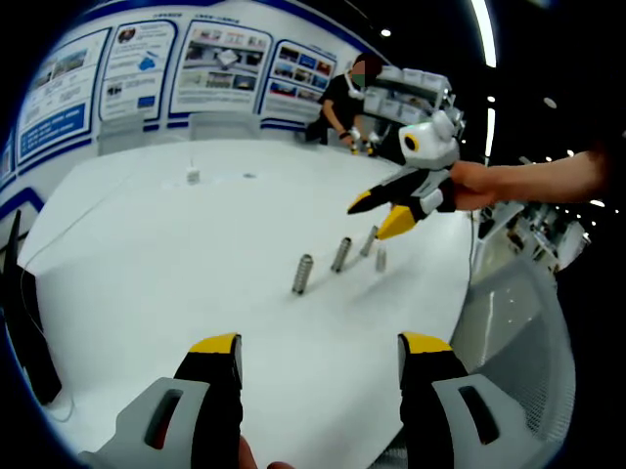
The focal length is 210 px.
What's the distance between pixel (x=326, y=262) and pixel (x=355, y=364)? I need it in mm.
168 mm
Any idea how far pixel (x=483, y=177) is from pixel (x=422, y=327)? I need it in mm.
230 mm
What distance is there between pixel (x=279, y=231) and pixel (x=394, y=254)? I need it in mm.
230 mm
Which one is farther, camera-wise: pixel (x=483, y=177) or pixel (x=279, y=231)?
pixel (x=279, y=231)
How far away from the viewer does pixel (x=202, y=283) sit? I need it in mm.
225 mm
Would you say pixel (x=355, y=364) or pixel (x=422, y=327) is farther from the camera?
pixel (x=422, y=327)
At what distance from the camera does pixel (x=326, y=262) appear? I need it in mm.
324 mm
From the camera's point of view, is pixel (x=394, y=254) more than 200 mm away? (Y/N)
Y
